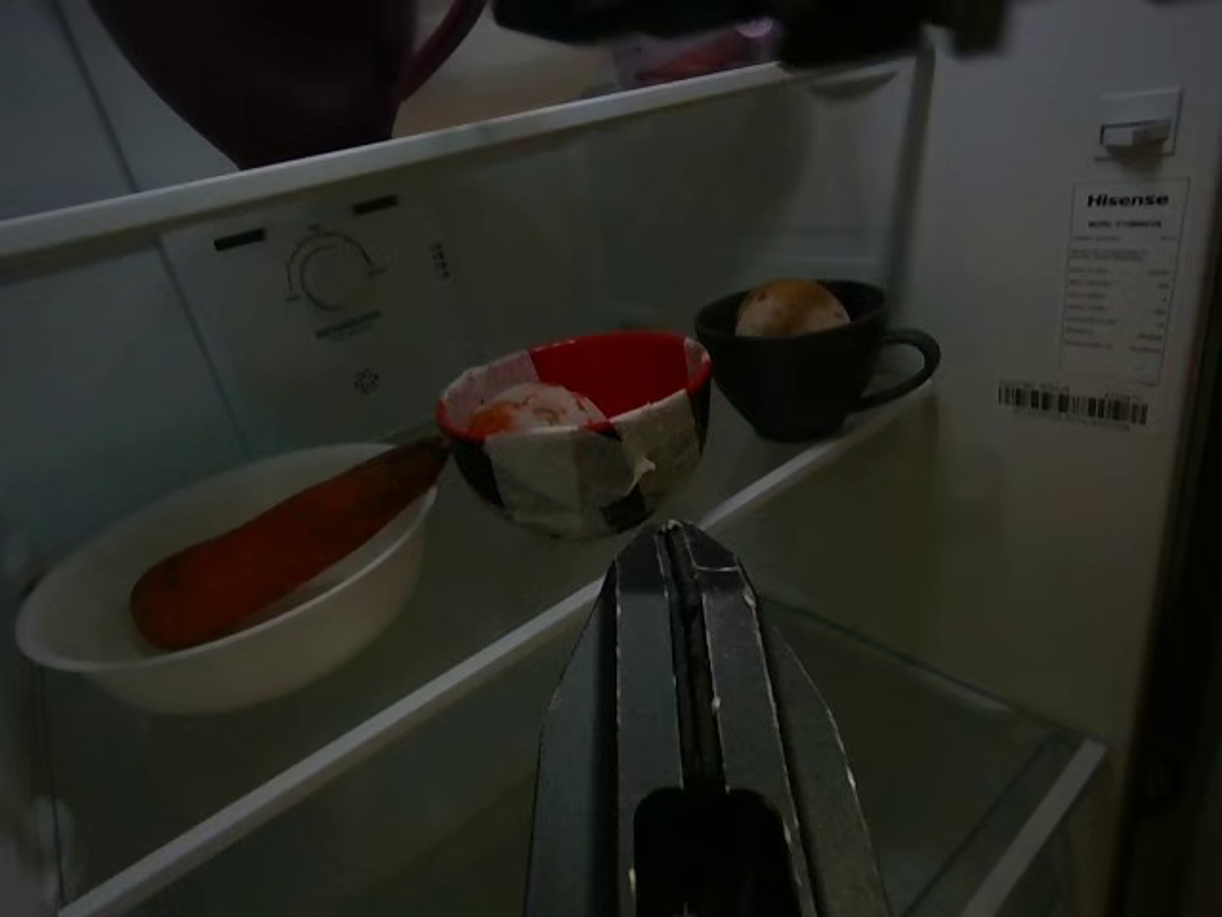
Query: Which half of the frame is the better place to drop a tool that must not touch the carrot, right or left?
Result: right
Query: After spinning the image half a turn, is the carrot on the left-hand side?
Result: no
